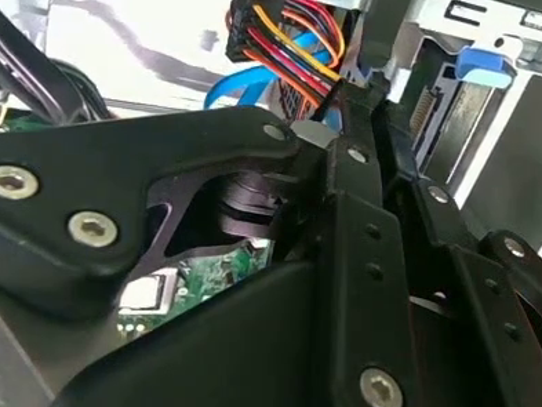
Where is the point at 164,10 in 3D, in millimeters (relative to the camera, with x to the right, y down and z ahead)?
(-58, -105, 294)

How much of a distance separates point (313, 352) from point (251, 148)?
0.156 feet

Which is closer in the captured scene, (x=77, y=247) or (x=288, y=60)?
(x=77, y=247)

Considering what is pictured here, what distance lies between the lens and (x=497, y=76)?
0.159 m

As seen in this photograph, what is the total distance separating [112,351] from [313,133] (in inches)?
3.01

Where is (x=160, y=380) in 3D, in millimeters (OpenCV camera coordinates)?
(-13, 20, 66)

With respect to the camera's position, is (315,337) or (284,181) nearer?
(315,337)

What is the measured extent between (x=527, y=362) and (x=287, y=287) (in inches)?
1.49

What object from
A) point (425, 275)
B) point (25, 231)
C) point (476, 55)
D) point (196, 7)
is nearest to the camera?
point (25, 231)

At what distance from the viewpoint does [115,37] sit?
0.299 m

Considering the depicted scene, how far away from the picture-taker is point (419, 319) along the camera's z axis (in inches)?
3.62

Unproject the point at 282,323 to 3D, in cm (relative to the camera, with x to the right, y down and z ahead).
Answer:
(0.2, 1.7, 8.0)

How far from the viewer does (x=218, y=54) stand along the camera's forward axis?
1.033ft

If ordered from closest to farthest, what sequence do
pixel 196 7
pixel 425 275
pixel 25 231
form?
pixel 25 231
pixel 425 275
pixel 196 7

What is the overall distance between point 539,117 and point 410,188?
0.142m

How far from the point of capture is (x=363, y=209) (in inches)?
3.94

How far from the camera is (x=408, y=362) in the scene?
7.3 centimetres

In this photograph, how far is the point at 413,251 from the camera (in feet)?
0.386

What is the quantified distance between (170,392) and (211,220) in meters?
0.051

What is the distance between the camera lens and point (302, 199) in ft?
0.394

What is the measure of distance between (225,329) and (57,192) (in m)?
0.030

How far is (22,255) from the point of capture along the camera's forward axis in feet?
0.233

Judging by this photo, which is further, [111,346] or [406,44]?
[406,44]
